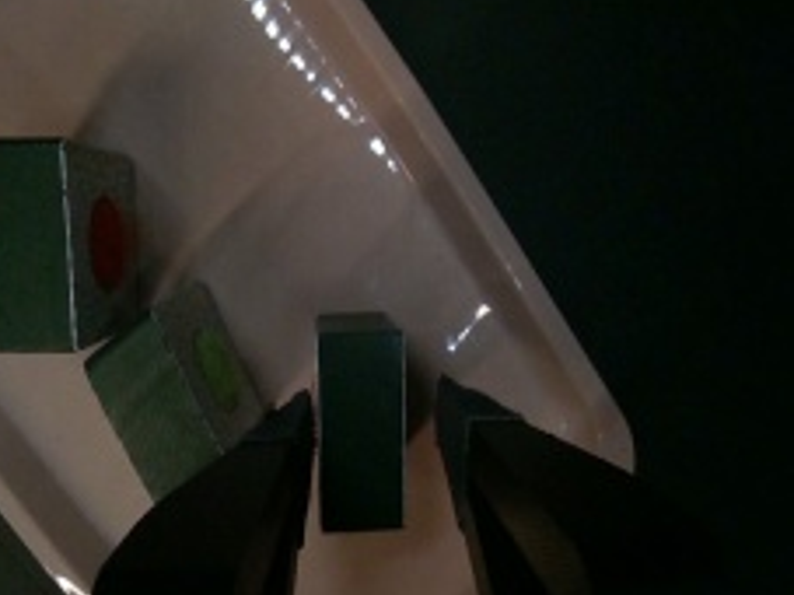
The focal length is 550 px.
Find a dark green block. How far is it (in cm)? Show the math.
Location: (365, 470)
Edges: (320, 421), (403, 421)
Size in the image = 403 − 320 = 83 px
Actual size ≈ 2.0 cm
Distance = focal length × actual size ÷ size in the image = 550 × 2.0 ÷ 83 = 13.3 cm
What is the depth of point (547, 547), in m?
0.085
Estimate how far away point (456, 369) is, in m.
0.166
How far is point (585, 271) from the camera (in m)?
0.165
